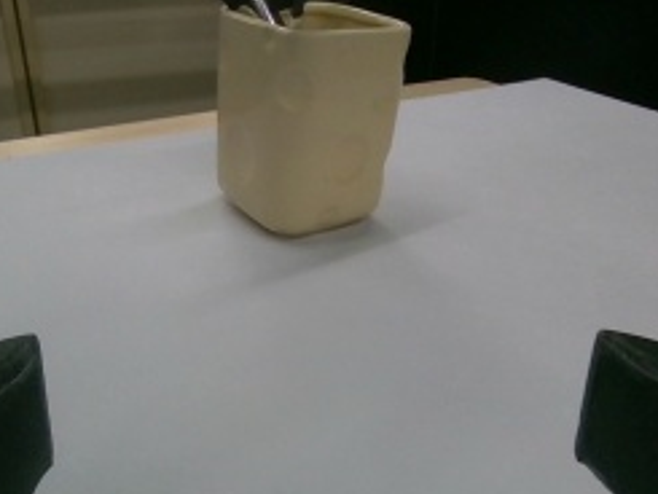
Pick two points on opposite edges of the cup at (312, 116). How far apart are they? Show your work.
Actual span ≈ 9.6 cm
Endpoints: (218, 116), (396, 116)
Span in pixels = 396 − 218 = 178 px
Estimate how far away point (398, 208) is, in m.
0.373
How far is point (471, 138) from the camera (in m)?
0.492
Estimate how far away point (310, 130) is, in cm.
28.8
